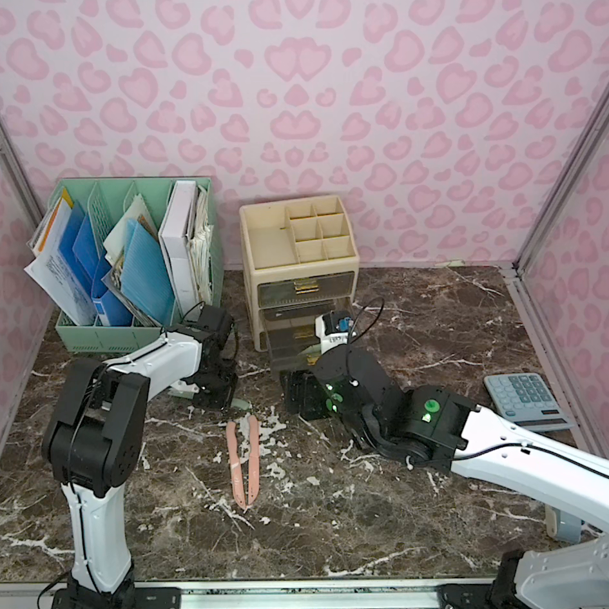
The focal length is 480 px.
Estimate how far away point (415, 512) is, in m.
0.852
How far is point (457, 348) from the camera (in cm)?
107.7
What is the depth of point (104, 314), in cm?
99.7
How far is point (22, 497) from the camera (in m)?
0.875
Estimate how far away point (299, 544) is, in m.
0.818
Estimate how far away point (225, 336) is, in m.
0.853
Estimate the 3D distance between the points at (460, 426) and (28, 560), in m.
0.740
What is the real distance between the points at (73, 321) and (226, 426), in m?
0.387
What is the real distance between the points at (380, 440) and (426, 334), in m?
0.635
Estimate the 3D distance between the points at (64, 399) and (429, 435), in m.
0.401
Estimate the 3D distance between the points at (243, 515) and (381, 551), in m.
0.240
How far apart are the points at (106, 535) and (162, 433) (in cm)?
36.5
